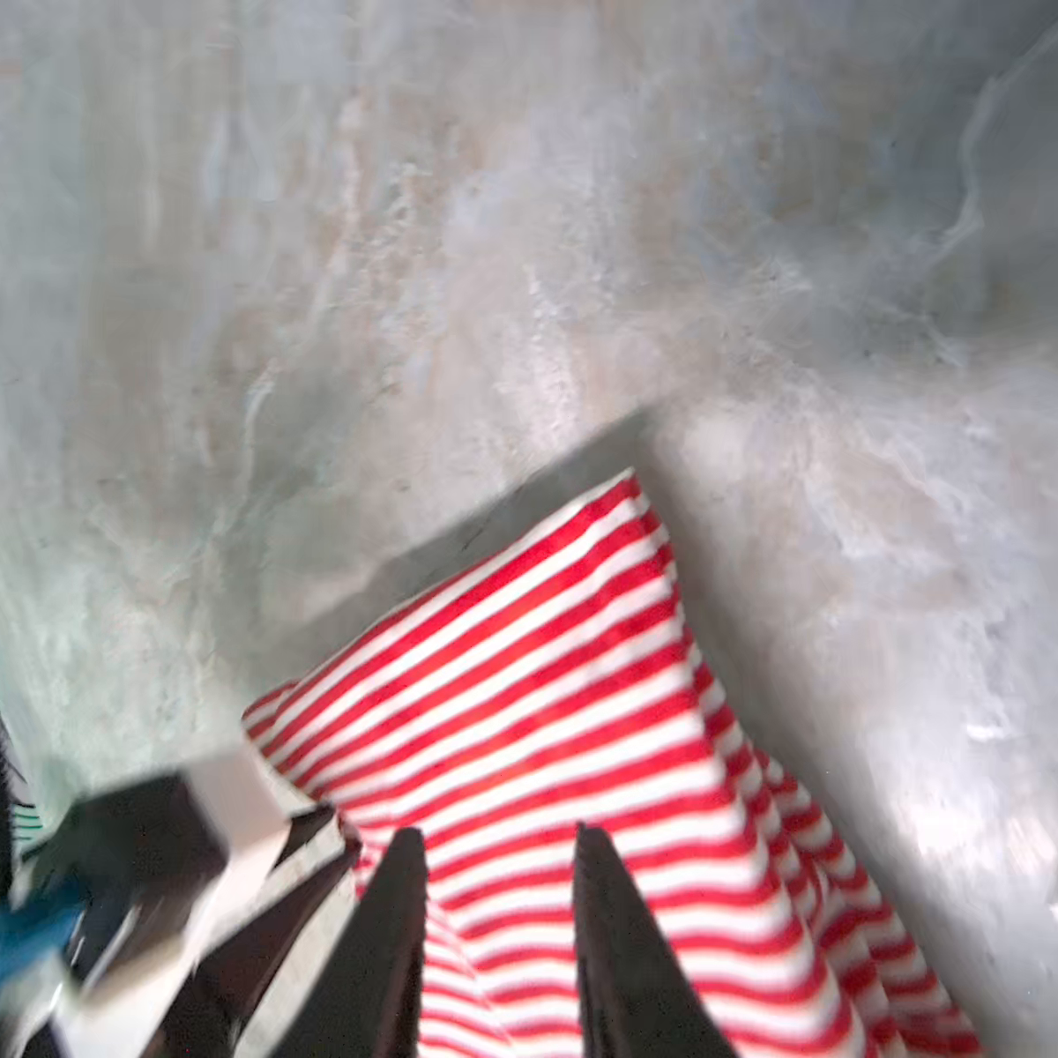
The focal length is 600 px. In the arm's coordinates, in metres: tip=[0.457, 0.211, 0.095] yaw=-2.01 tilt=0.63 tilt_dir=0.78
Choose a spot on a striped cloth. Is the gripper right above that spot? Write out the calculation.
Striped cloth: pixel (523, 707)
Where the gripper would land: (633, 686)
Gap right in the picture ≈ -0.031 m
Gap up in the picture ≈ -0.017 m
Picture right, in the arm's axes = (cos(yaw), sin(yaw)) = (cos(-2.01), sin(-2.01)) = (-0.425, -0.905)
Picture up, in the arm's axes = (-sin(yaw), cos(yaw)) = (0.905, -0.425)
Move = gap right · picture right + gap up · picture up = -0.031 · (-0.425, -0.905) + (-0.017) · (0.905, -0.425) = (-0.002, 0.035) m
Target = tip + move = (0.457, 0.211) + (-0.002, 0.035) = (0.455, 0.246) m
Distance to move = √((-0.002)² + 0.035²) = 0.035 m
Lined up (within 0.02 m)? 0.035 ≥ 0.02, so no
